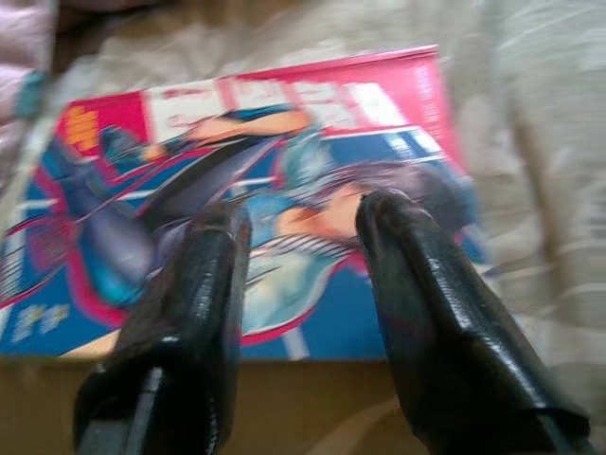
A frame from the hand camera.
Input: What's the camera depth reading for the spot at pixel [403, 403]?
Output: 82 millimetres
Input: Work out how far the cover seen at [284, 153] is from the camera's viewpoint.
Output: 170 millimetres
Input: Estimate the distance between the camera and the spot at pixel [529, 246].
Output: 132 millimetres
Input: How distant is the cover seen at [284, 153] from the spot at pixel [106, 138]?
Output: 100 millimetres
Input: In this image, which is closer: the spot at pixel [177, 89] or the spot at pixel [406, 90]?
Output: the spot at pixel [406, 90]
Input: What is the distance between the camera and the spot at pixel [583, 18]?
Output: 188 millimetres
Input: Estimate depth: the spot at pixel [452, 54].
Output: 189 millimetres
